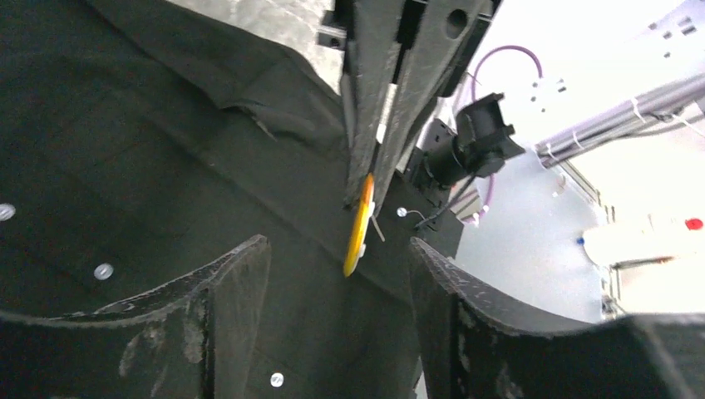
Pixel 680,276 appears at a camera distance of 69.7 cm.
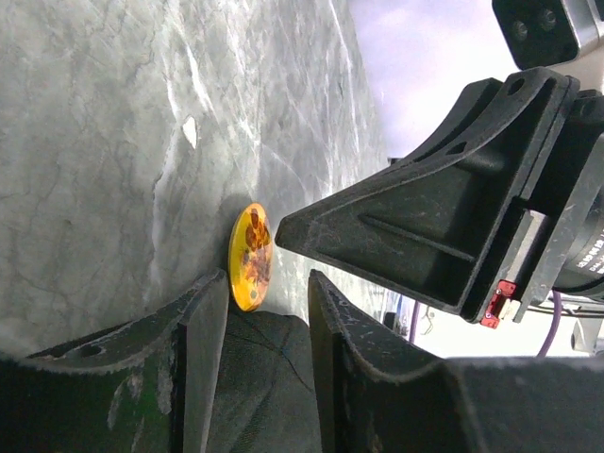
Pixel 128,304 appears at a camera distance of 11.2 cm.
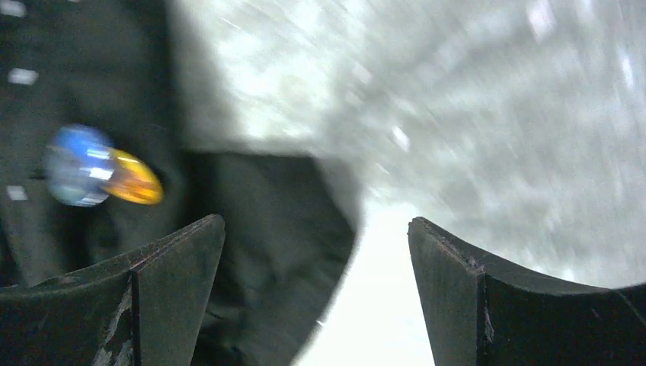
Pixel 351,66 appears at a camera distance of 16.9 cm.
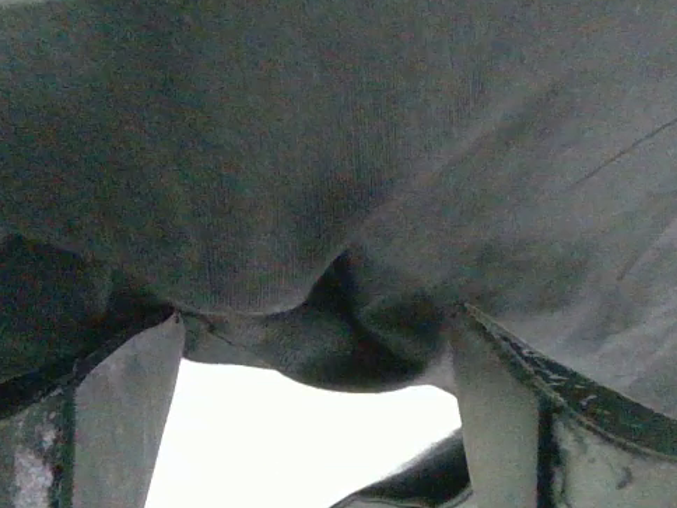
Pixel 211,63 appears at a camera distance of 10.8 cm.
